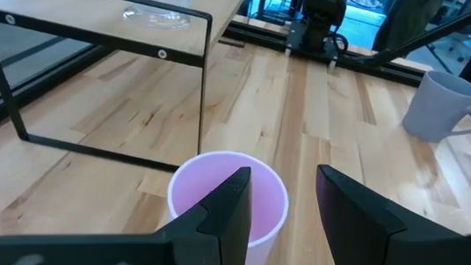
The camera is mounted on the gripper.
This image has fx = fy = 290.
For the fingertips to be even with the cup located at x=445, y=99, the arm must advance 33.7cm.
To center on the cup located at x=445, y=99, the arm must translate right.
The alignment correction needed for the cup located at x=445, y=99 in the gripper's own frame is 28.6cm right and 5.2cm down.
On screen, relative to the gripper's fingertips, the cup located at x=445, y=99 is higher.
